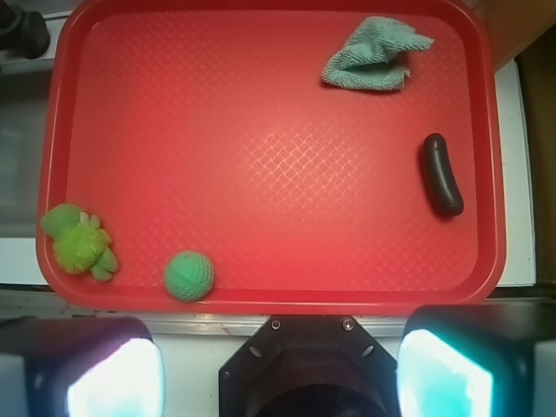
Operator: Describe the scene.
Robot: A tray with a textured surface holds a few small items spread out near its edges, with its middle left empty. There is a crumpled piece of fabric, a dark sausage-shaped object, a round textured ball and a fuzzy plush toy. Parts of a gripper with bright, glowing patches show along the bottom of the view.
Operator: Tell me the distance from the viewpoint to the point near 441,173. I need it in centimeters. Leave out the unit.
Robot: 29.4
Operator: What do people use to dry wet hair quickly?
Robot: A hair dryer
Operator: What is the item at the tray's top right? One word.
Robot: Cloth
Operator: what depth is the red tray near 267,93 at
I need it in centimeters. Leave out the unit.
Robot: 31.9
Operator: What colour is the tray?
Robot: Red
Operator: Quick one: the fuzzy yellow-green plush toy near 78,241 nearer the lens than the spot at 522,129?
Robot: Yes.
